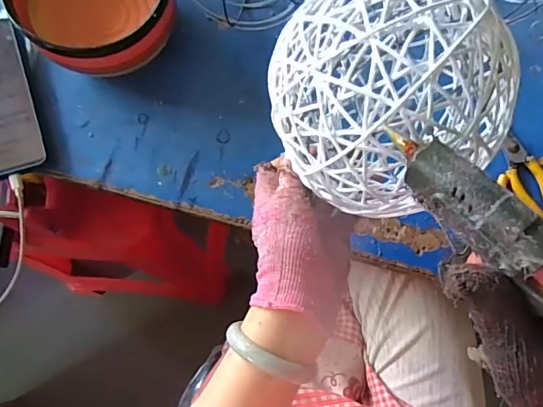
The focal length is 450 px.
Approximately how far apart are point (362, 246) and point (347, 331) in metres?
0.147

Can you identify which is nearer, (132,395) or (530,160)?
(530,160)

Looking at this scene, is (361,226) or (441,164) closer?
(441,164)

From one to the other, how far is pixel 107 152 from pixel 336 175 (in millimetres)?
299

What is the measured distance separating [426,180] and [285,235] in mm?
107

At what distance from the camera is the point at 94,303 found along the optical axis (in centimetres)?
108.3

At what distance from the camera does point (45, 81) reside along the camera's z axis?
51.9cm

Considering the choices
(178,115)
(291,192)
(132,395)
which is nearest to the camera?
(291,192)

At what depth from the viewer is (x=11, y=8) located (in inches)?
18.71

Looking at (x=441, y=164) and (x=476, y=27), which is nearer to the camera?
(x=441, y=164)

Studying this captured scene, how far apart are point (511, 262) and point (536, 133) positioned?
346 millimetres

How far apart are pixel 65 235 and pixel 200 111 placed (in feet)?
1.008

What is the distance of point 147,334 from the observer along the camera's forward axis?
105.2 centimetres

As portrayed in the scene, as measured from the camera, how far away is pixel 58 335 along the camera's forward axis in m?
1.070

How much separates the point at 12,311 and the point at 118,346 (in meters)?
0.252

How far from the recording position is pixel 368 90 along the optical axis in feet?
0.795

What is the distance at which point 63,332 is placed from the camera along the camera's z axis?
42.24 inches

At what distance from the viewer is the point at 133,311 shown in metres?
1.081

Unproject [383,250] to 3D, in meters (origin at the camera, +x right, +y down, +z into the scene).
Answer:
(0.113, 0.049, 0.439)

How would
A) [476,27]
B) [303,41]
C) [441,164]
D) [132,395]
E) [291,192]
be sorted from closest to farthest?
[441,164] → [476,27] → [303,41] → [291,192] → [132,395]

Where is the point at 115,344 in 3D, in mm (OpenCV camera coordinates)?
(-371, 345, 1058)

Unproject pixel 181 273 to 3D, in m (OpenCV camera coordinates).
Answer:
(-0.139, 0.115, 0.702)

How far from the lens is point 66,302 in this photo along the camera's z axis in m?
1.084
